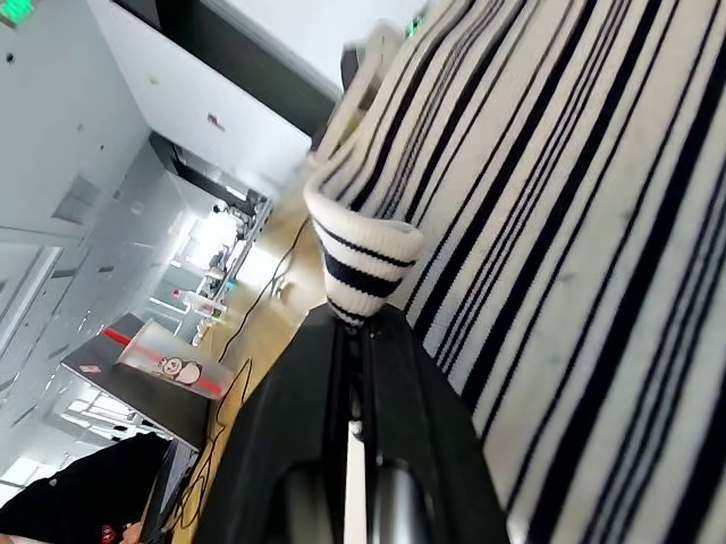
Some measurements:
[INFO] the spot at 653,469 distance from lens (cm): 8.9
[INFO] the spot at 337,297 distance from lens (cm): 7.5
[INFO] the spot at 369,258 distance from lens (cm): 6.9
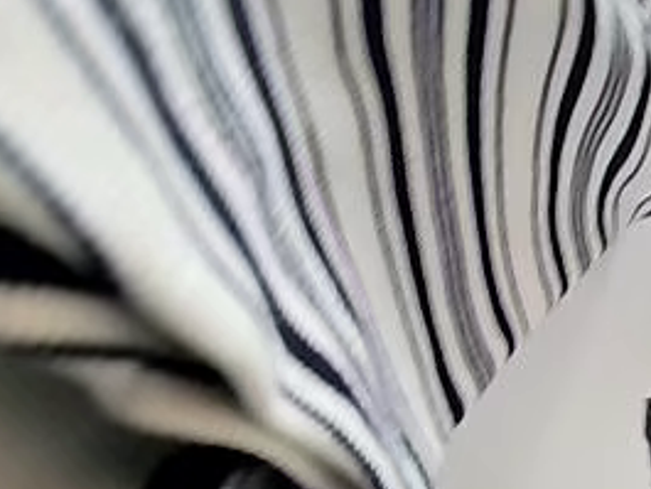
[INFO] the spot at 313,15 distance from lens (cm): 8.6
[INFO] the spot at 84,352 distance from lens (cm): 7.6
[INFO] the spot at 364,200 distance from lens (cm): 9.4
